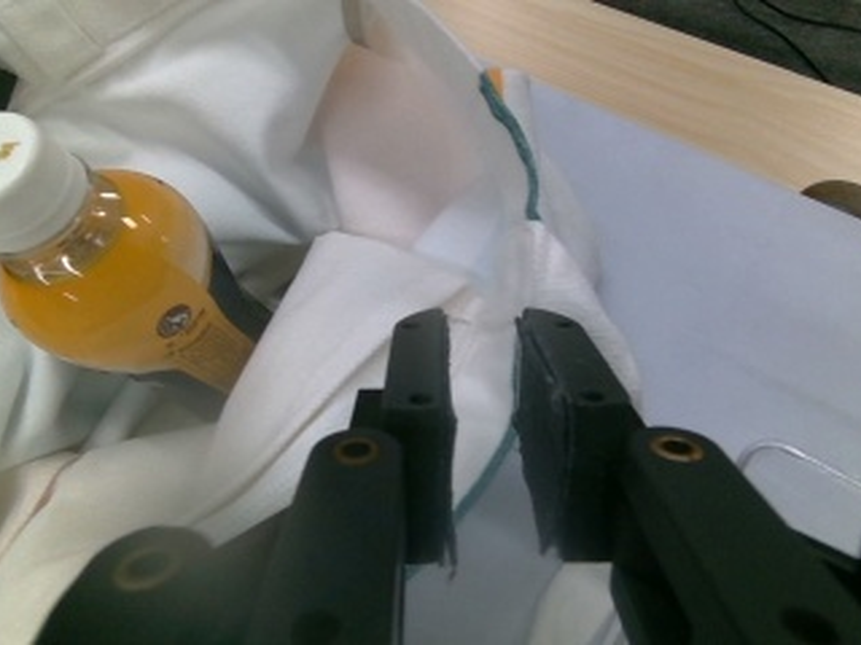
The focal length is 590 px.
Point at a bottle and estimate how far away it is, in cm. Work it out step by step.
Pixel: (122, 296)
Edge pixels: (42, 345), (129, 172)
Apparent size = sqrt((129 - 42)**2 + (345 - 172)**2) = 194 px
Actual size ~ 5.4 cm
Distance = focal length * actual size / apparent size = 590 * 5.4 / 194 = 16.4 cm
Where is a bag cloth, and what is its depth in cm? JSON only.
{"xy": [313, 111], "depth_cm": 23.8}
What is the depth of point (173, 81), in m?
0.218
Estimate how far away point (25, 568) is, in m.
0.199
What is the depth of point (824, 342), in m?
0.260
